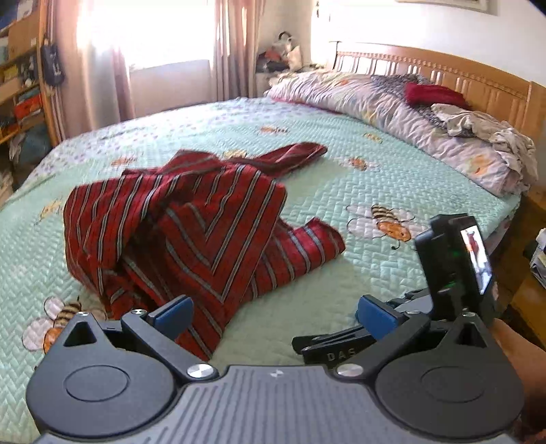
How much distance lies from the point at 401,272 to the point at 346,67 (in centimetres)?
202.6

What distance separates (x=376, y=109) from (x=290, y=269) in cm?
106.9

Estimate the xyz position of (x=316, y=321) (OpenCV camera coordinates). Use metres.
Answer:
(0.053, 0.113, 0.319)

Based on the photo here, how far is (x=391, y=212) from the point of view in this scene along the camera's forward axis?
519mm

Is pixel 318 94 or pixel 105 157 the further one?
pixel 318 94

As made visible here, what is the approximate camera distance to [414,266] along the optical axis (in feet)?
1.301

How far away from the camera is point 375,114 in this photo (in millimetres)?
1075

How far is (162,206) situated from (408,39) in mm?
1926

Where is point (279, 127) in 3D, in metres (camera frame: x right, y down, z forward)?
(0.013, -0.468, 1.042)

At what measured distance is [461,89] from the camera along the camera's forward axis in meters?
0.988

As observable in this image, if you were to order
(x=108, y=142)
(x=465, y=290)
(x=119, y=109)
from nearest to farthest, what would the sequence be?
(x=465, y=290) → (x=108, y=142) → (x=119, y=109)

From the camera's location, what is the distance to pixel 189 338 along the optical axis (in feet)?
0.897

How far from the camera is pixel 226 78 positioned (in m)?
2.289

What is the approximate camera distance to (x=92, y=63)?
146.4 centimetres

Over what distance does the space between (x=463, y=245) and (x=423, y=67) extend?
169.3 cm

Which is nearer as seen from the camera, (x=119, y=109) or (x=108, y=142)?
(x=108, y=142)

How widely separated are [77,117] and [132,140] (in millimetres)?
1467

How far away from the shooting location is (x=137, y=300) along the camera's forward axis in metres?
0.262

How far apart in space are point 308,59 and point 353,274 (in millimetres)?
2702

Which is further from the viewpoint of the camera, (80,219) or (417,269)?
(417,269)

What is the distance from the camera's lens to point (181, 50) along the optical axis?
6.626ft

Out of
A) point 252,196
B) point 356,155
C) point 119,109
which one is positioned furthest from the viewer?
point 119,109

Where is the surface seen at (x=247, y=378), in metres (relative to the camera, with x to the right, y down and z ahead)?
(-0.007, 0.036, 0.057)
